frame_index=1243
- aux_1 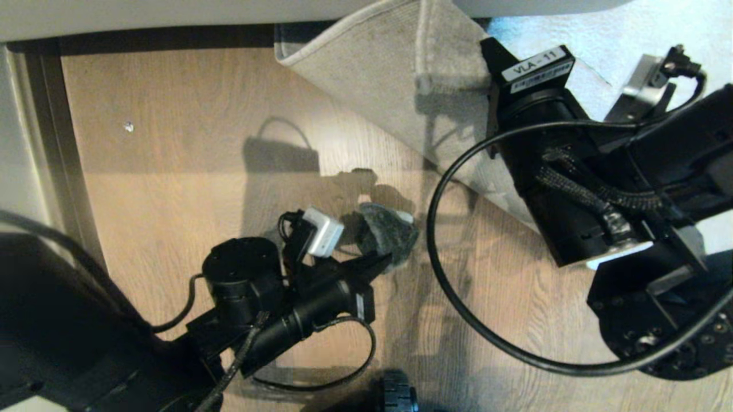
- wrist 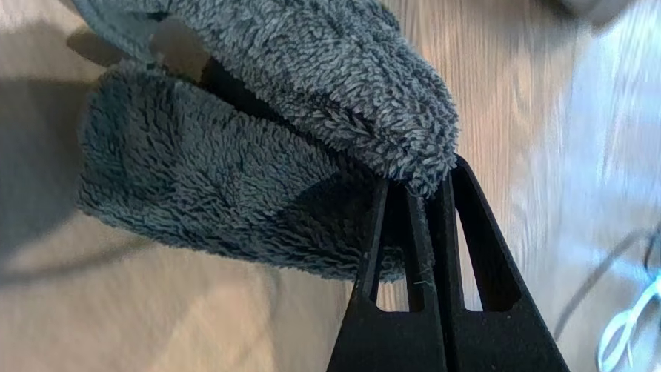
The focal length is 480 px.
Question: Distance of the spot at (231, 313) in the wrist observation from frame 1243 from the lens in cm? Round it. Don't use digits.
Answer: thirty-five centimetres

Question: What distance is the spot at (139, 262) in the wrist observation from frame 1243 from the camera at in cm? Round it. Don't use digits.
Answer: twenty-nine centimetres

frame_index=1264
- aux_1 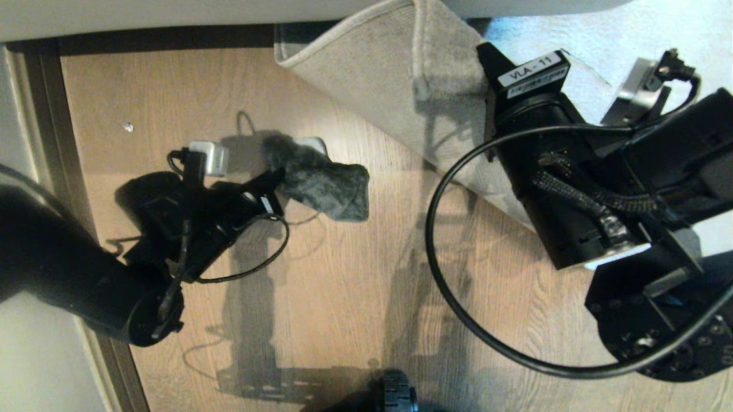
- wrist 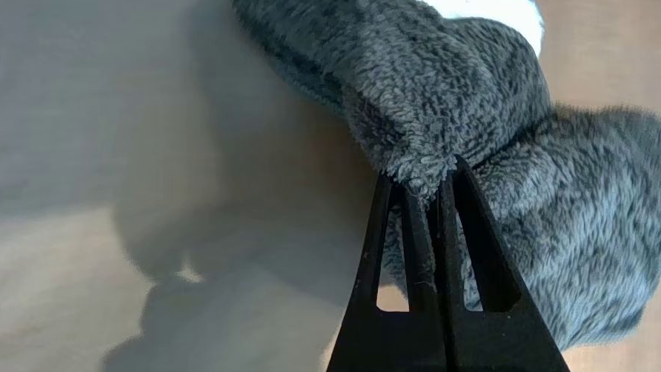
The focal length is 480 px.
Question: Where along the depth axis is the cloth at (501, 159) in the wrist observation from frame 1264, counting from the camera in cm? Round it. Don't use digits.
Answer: fifteen centimetres

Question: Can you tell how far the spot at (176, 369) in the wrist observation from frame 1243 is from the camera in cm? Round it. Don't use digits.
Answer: thirty-four centimetres

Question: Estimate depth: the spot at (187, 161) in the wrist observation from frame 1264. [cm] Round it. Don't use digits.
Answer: sixteen centimetres

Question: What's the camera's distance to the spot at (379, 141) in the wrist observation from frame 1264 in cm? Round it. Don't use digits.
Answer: thirteen centimetres

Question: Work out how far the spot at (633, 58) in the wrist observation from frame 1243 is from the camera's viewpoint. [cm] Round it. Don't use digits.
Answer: sixty centimetres

